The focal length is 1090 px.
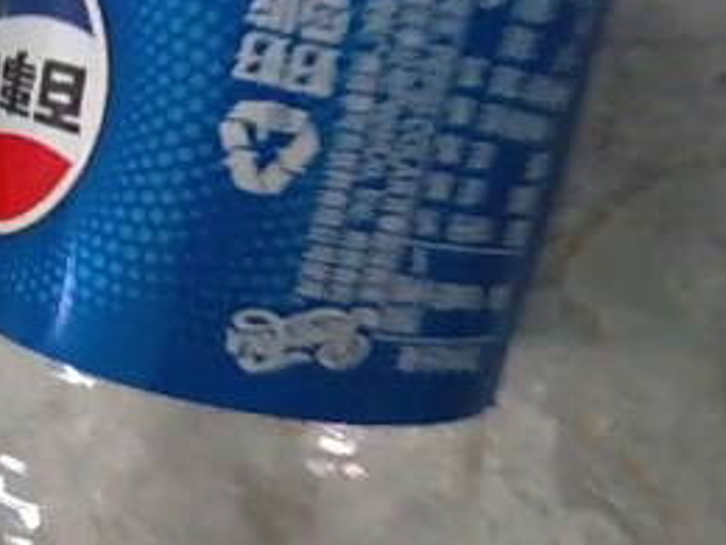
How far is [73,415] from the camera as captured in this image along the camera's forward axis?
9.0 cm

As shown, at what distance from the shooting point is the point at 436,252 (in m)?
0.089

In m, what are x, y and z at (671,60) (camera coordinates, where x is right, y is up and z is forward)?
(0.032, 0.022, 0.123)

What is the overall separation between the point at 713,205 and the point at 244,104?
60mm

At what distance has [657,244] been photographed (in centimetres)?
12.4

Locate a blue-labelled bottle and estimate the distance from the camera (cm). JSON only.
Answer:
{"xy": [269, 166], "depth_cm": 8.3}

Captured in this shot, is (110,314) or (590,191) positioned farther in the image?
(590,191)

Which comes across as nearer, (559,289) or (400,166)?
(400,166)

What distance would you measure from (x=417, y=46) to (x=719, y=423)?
0.060 metres

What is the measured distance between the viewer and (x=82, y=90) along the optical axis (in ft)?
0.276

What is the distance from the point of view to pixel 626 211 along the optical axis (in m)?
0.125

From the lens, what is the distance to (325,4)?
3.18 inches

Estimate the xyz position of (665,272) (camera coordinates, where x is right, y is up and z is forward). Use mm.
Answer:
(32, 0, 123)

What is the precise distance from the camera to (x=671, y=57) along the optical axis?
4.85 inches

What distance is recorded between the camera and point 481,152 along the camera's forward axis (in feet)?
0.291

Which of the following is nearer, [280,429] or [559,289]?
[280,429]
